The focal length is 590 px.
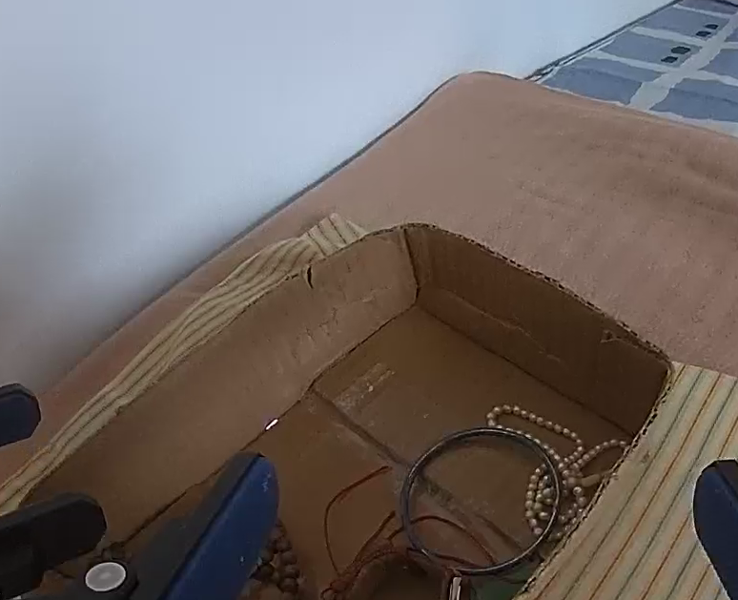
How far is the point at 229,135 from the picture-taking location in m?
0.440

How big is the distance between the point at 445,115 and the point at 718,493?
1.602 feet

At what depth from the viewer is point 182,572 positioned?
0.081 metres

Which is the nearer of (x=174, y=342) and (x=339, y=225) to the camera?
(x=174, y=342)

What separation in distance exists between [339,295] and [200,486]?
0.408 feet

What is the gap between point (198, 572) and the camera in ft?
0.276

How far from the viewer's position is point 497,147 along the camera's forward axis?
1.589ft

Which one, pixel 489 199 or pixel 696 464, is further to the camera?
pixel 489 199

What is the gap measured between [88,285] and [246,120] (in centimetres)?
17.5

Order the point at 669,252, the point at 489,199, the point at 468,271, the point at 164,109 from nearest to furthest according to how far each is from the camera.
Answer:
the point at 468,271
the point at 669,252
the point at 164,109
the point at 489,199

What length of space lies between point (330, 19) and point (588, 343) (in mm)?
356

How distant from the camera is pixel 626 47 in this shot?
2.280 ft

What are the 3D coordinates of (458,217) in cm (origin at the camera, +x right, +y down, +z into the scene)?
(6.4, -5.9, 42.0)

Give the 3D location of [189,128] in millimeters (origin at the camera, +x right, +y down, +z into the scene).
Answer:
(-138, -126, 414)

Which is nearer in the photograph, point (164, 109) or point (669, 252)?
point (669, 252)

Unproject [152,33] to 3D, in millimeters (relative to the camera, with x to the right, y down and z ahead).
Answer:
(-158, -181, 361)

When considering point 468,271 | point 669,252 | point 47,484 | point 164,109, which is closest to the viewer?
point 47,484

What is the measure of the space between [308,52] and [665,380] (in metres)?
0.384

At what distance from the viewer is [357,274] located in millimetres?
310

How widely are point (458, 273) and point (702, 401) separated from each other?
14.3cm

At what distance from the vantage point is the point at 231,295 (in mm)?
402

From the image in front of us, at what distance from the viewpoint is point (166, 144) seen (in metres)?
0.406

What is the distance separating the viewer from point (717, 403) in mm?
254
